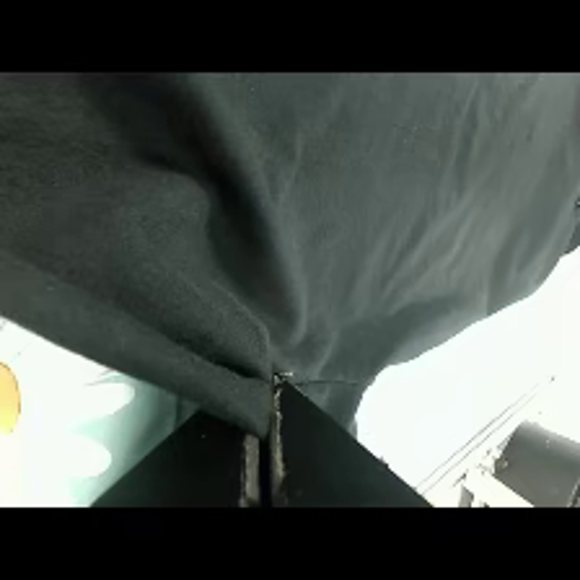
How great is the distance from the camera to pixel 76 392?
0.193 meters

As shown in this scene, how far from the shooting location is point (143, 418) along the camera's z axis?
0.220m

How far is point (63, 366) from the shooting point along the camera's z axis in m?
0.186

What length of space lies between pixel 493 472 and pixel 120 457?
445 millimetres

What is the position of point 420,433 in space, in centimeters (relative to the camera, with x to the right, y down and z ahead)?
(10.3, 9.2, 42.7)

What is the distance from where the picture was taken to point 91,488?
0.210 m

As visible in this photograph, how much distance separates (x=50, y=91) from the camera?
15.6cm

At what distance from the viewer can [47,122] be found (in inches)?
6.18

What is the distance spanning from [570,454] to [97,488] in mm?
462

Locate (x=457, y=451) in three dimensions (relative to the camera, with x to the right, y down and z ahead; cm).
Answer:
(15.0, 12.2, 50.0)

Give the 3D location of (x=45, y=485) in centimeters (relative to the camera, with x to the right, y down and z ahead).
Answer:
(-7.1, 5.8, 19.5)

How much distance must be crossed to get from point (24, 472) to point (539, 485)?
47.6 centimetres

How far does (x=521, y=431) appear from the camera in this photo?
571mm

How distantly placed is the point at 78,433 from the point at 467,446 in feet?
1.274

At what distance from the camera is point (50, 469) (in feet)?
0.639

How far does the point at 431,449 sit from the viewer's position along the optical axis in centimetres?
45.3

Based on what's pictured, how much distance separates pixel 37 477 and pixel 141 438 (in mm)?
40

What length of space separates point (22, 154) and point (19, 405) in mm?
72
